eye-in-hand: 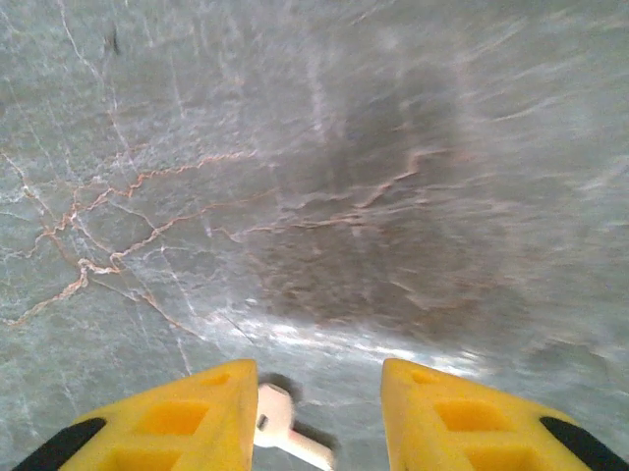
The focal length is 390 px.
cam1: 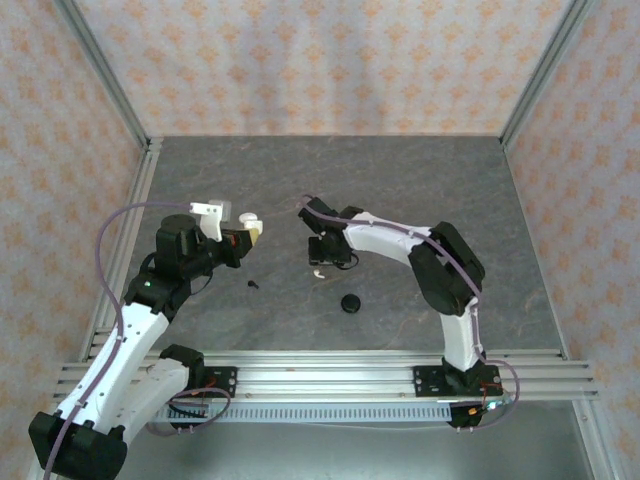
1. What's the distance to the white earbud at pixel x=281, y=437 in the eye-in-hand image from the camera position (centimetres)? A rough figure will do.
The camera is 12 centimetres from the white earbud at pixel x=281, y=437 in the eye-in-hand image.
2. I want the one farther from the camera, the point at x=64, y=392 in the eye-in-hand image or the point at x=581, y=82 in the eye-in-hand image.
Looks like the point at x=64, y=392 in the eye-in-hand image.
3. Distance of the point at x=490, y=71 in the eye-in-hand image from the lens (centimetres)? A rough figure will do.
The depth is 9 centimetres.
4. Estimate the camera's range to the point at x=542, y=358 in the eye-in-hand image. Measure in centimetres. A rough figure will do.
Somewhere near 10 centimetres.
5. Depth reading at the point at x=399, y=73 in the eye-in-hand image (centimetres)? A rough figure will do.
9 centimetres from the camera.
